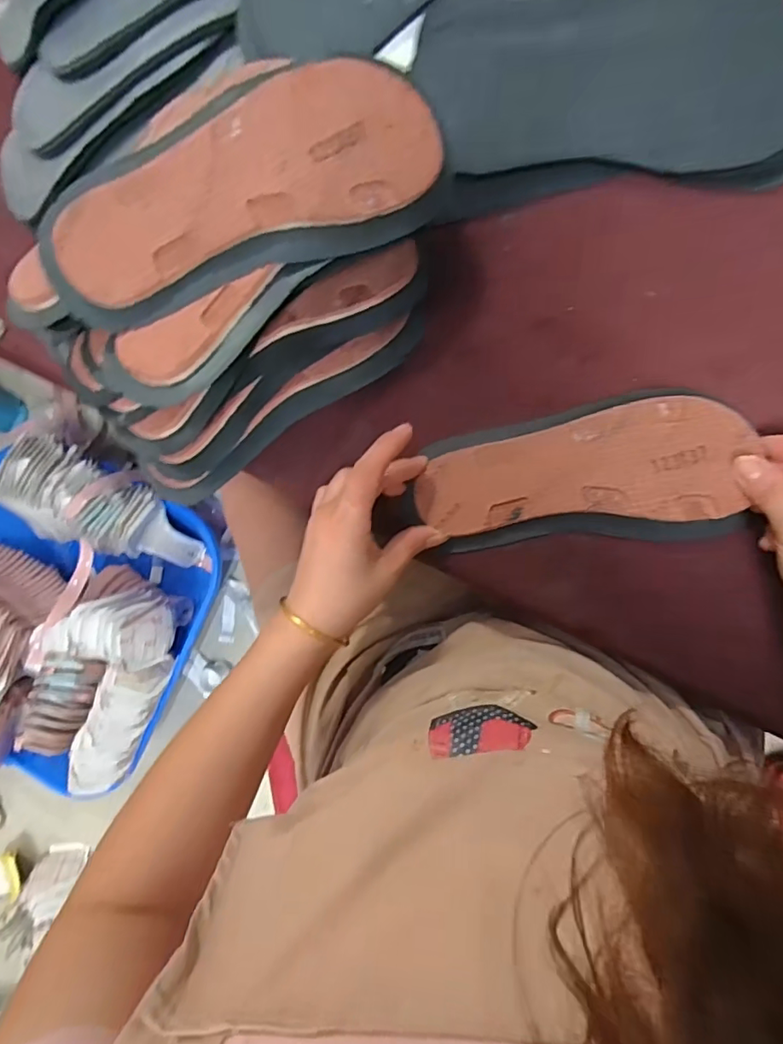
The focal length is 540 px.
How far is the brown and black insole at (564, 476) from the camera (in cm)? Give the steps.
Opposite edges: (419, 519), (758, 438)
Actual span ≈ 24.4 cm
Span in pixels = √((758 − 419)² + (519 − 438)²) = 349 px
Distance = focal length × actual span / span in pixels = 540 × 24.4 / 349 = 37.8 cm
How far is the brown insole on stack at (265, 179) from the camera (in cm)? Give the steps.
Opposite edges: (40, 255), (436, 120)
Actual span ≈ 24.8 cm
Span in pixels = √((436 − 40)² + (255 − 120)²) = 418 px
Distance = focal length × actual span / span in pixels = 540 × 24.8 / 418 = 32.0 cm
